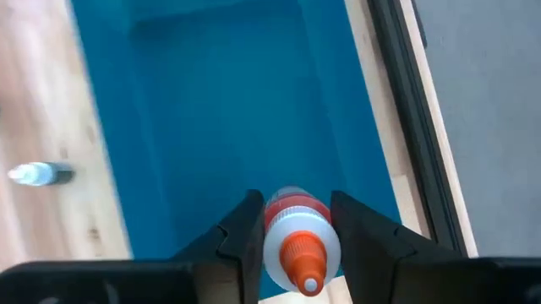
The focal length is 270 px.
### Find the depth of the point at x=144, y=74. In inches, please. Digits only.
9.8

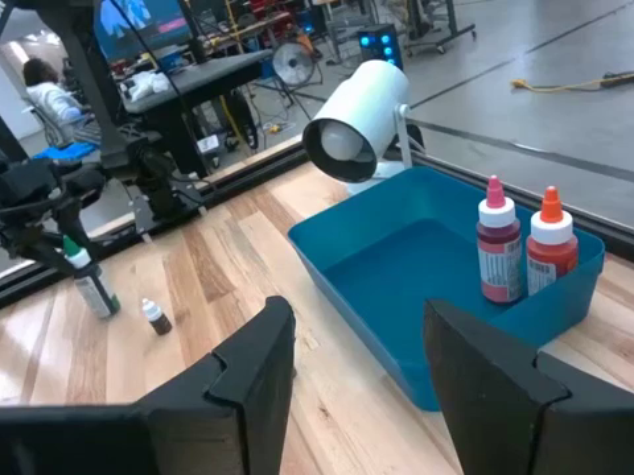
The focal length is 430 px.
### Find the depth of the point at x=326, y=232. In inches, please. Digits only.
20.1

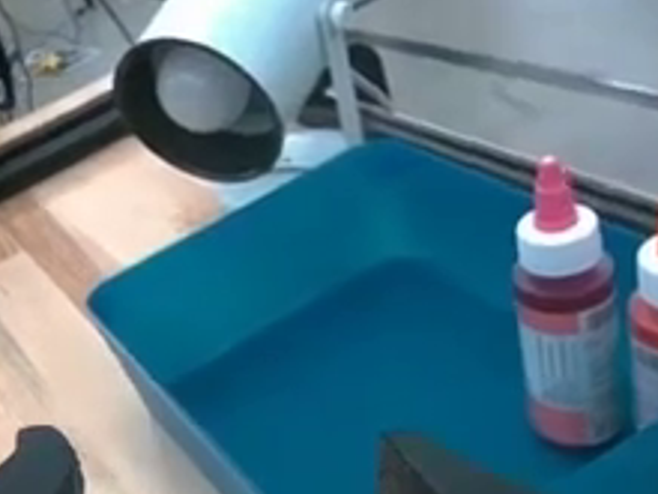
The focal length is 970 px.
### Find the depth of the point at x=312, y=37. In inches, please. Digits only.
23.5

